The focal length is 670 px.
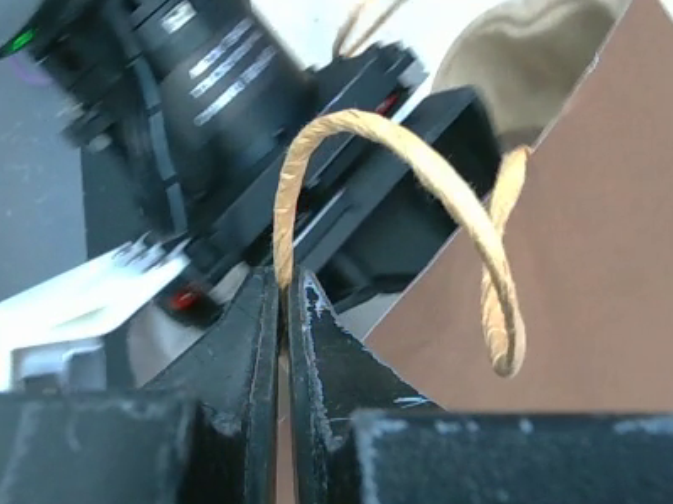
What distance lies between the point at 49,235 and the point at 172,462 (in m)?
0.517

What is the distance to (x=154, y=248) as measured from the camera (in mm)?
176

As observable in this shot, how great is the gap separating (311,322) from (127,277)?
3.20 inches

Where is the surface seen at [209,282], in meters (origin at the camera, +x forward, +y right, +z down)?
(0.157, -0.030, 0.007)

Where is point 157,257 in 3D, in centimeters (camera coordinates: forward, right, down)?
(17.1, -4.7, 0.1)

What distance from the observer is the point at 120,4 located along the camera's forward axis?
0.153 metres

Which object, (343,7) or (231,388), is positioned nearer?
(231,388)

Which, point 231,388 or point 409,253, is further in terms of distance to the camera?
point 409,253

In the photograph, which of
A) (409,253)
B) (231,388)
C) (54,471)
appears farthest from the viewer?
(409,253)

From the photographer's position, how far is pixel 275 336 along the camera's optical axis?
0.351ft

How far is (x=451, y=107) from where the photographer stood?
0.608ft

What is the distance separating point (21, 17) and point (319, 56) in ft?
1.330

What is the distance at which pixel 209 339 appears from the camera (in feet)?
0.330

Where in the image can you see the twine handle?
[414,149]

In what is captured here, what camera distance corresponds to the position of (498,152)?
20.3 cm

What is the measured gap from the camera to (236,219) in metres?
0.161

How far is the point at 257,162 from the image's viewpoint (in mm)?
172

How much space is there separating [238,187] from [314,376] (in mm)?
89

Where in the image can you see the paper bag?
[650, 295]
